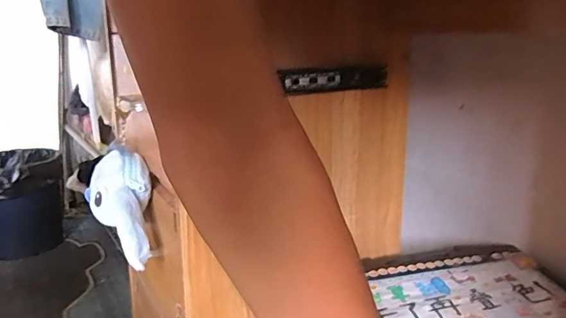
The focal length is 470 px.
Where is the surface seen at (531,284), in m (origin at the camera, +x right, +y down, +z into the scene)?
(0.296, 0.149, 0.563)

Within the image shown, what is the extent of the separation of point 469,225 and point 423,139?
156 millimetres

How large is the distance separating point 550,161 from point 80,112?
1.466 meters

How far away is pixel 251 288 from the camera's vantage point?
24.6 centimetres

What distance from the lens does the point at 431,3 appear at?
0.582 metres

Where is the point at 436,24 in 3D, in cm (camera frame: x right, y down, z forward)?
(18.6, -16.4, 57.5)

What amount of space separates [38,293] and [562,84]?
1.233 m

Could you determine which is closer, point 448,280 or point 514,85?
point 448,280

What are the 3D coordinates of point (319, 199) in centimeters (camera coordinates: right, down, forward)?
(1.8, 2.0, 23.9)

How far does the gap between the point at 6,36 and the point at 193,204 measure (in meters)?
1.695

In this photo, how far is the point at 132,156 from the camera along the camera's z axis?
1.978ft

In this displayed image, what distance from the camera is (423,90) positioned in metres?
0.779

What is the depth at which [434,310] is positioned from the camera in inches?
20.72

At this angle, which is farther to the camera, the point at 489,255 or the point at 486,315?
the point at 489,255

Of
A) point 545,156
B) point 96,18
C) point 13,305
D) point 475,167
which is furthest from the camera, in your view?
point 96,18

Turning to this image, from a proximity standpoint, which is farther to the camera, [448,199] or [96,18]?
[96,18]

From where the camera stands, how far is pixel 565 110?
0.603m

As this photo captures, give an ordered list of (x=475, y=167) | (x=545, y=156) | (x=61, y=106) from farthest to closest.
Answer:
(x=61, y=106) → (x=475, y=167) → (x=545, y=156)

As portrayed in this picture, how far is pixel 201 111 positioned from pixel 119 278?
122.9cm

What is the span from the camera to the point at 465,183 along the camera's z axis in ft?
2.413

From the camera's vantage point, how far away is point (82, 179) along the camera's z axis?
977 mm

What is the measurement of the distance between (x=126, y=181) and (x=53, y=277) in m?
0.874

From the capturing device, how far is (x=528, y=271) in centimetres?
58.7
